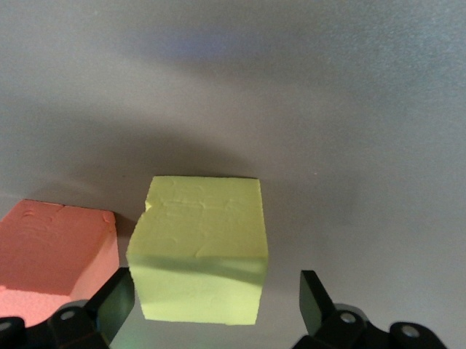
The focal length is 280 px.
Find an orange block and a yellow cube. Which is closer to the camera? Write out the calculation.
Orange block: pixel (59, 250), depth: about 15.6 cm
Yellow cube: pixel (198, 254), depth: about 12.4 cm
Compare the depths: 12.4 < 15.6
Closer: yellow cube
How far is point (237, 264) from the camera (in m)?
0.124
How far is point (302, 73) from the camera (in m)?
0.134
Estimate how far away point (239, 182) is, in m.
0.167
